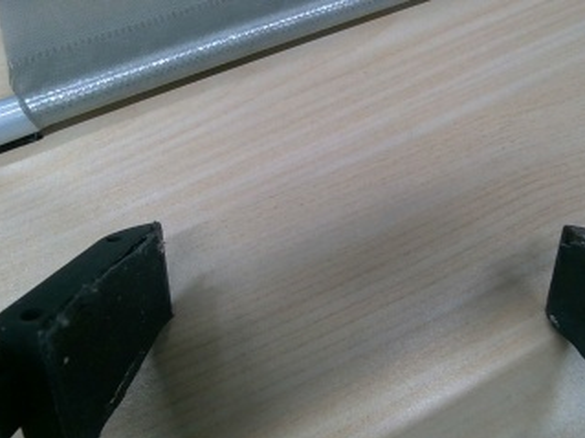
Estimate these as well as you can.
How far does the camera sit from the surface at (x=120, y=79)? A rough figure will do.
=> About 13cm
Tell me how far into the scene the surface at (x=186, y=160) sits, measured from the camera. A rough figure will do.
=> About 12cm
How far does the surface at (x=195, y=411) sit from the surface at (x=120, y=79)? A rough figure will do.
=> About 10cm
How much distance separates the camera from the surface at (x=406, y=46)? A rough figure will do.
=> About 14cm
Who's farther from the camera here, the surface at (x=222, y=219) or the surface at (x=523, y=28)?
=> The surface at (x=523, y=28)
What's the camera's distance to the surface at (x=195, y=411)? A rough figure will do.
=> About 9cm
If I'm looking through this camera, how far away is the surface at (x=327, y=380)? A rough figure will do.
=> About 9cm
